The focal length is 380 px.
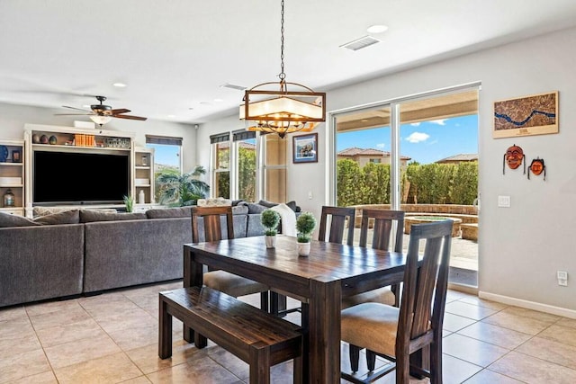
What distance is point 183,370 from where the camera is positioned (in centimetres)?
253

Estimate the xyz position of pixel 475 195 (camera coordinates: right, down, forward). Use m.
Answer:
(2.16, 0.04, 4.42)

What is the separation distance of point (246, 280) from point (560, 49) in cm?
361

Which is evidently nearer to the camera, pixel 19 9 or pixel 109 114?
pixel 19 9

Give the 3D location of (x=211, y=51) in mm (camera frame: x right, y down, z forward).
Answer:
(-860, -1569, 4281)

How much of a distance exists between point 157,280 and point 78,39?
275cm

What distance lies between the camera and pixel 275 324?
2205 millimetres

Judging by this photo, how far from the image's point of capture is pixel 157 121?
902 cm

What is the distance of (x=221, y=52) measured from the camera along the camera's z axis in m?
4.30

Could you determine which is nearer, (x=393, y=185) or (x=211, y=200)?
(x=393, y=185)

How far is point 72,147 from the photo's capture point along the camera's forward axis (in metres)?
7.75

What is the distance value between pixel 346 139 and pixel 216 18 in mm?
3038

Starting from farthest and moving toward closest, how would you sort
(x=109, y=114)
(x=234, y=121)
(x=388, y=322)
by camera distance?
(x=234, y=121) > (x=109, y=114) > (x=388, y=322)

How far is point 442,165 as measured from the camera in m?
4.72

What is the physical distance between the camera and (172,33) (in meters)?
3.77

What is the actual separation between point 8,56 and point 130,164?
13.2 feet

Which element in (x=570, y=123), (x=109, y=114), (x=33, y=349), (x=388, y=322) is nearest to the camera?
(x=388, y=322)

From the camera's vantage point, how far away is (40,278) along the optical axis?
3838mm

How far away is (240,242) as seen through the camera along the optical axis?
3258mm

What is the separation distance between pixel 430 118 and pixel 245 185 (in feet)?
14.5

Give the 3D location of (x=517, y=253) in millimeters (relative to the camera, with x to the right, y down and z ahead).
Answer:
(2359, 628, 3932)

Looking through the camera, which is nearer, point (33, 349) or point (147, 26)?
point (33, 349)

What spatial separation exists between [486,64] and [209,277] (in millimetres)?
3625
